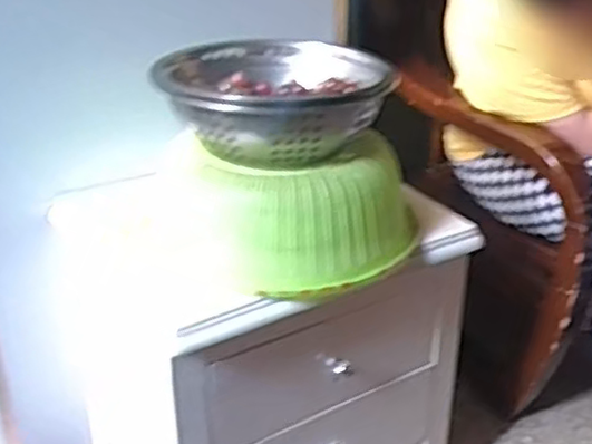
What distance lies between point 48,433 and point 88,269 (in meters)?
0.277

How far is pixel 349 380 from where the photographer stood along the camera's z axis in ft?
3.406

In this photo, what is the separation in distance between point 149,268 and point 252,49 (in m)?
0.375

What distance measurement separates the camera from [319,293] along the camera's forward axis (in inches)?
35.62

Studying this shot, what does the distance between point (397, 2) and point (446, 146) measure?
11.21 inches

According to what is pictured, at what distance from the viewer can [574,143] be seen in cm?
118.0

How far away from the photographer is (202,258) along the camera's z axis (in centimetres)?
123.2

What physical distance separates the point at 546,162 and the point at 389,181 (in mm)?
350

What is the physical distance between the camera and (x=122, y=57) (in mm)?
1308

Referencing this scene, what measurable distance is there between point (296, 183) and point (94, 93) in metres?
0.516

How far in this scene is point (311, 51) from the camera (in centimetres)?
102.1

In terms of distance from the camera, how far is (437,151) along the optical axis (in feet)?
5.161

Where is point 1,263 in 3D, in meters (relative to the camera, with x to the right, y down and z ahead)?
(-0.414, 0.060, 1.219)

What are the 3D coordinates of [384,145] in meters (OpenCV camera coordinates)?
(0.116, -0.100, 1.024)

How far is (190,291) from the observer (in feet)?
4.096

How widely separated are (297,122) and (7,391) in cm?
66.8

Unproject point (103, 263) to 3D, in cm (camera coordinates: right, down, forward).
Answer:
(-27.3, 6.0, 120.7)

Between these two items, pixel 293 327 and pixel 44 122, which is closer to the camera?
pixel 293 327

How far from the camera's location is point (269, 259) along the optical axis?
914 mm
